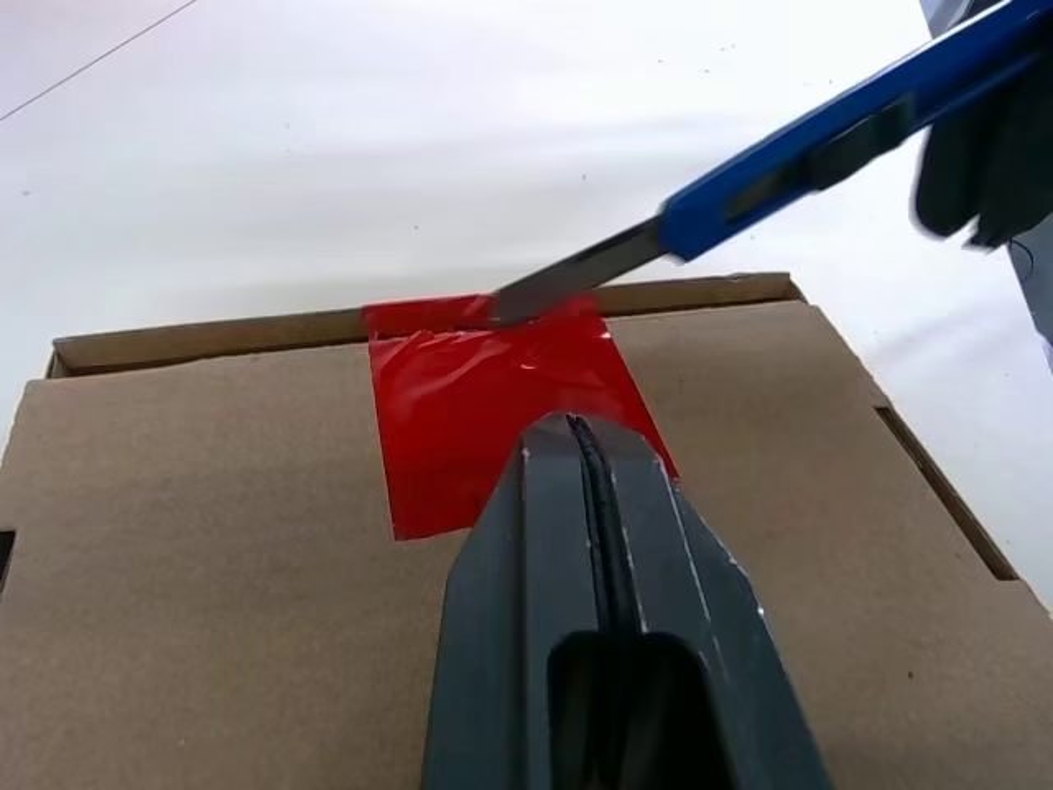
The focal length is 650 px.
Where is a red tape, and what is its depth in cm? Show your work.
Position in the image: (463, 385)
Edge pixels: (380, 424), (634, 382)
Apparent size = √((634 - 380)² + (424 - 382)²) = 257 px
Physical size ≈ 4.5 cm
Depth = focal length · physical size / apparent size = 650 · 4.5 / 257 = 11.4 cm
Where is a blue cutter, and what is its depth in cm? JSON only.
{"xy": [989, 50], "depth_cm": 10.4}
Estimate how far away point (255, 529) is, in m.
0.090
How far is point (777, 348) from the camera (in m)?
0.128
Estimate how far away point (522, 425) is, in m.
0.106
